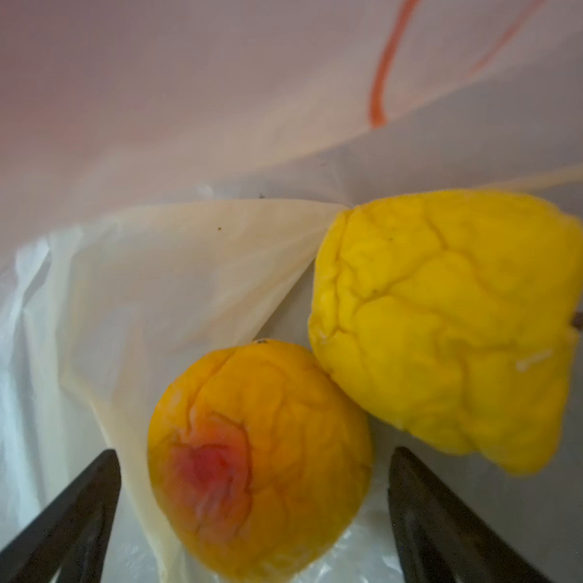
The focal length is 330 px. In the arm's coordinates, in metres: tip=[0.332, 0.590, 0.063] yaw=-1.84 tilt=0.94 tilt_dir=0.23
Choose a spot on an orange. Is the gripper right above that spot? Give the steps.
Orange: pixel (273, 403)
Spot straight below the gripper: (251, 472)
Offset right in the image: about 0.017 m
Offset up in the image: about 0.018 m
Image right, in the arm's axes = (cos(yaw), sin(yaw)) = (cos(-1.84), sin(-1.84)) = (-0.266, -0.964)
Image up, in the arm's axes = (-sin(yaw), cos(yaw)) = (0.964, -0.266)
Move = offset right * image right + offset up * image up = 0.017 * (-0.266, -0.964) + 0.018 * (0.964, -0.266) = (0.013, -0.021) m
Target = tip + move = (0.332, 0.590) + (0.013, -0.021) = (0.345, 0.569) m
Distance to move = sqrt(0.013^2 + (-0.021)^2) = 0.025 m
Lined up (within 0.02 m)? 0.025 >= 0.02, so no
